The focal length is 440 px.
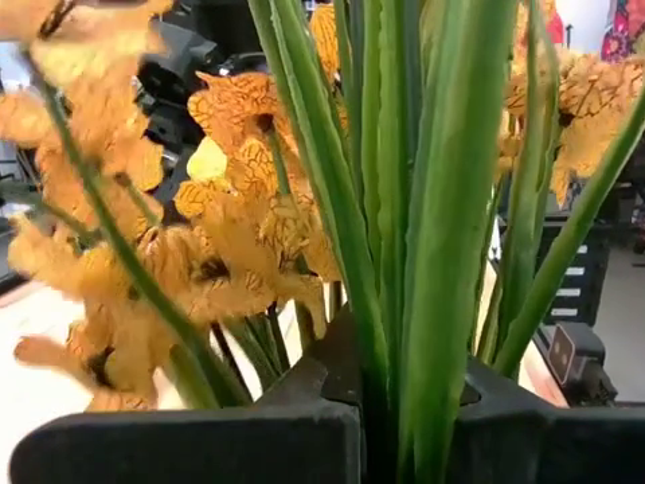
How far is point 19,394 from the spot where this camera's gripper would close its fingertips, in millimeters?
462

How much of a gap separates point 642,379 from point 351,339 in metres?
2.14

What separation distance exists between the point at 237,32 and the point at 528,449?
329 millimetres

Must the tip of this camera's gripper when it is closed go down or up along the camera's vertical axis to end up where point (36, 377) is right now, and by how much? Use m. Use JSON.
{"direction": "down", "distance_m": 0.120}

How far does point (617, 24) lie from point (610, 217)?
311.6cm

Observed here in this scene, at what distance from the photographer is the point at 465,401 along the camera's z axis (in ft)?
0.19

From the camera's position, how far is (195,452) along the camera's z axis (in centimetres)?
3.6

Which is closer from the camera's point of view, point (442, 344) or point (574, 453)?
point (574, 453)

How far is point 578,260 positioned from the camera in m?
0.77

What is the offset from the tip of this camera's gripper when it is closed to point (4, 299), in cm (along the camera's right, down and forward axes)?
(-47.4, 6.3, 52.8)

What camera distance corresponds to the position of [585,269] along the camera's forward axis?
773 mm

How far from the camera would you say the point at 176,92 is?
29.8 centimetres

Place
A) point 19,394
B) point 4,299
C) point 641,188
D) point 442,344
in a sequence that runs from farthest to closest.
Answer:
1. point 641,188
2. point 4,299
3. point 19,394
4. point 442,344

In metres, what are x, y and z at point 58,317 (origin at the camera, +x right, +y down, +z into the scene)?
(-0.346, 0.100, 0.575)

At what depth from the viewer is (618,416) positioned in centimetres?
3.4

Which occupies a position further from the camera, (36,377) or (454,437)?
(36,377)

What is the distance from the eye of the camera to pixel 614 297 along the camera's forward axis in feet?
7.71

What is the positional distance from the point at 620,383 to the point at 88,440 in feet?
6.97

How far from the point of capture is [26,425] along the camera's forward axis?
0.39 meters

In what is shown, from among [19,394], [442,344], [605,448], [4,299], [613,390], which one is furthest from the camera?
[4,299]

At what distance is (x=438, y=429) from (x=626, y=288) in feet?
9.72

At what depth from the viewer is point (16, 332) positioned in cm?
54.6

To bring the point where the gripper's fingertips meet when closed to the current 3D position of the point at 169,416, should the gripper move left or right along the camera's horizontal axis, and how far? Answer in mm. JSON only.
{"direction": "left", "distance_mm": 26}

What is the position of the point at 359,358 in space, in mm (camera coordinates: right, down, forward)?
(6, 20, 74)

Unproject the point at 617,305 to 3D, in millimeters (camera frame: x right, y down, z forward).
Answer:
(1584, 343, 2268)
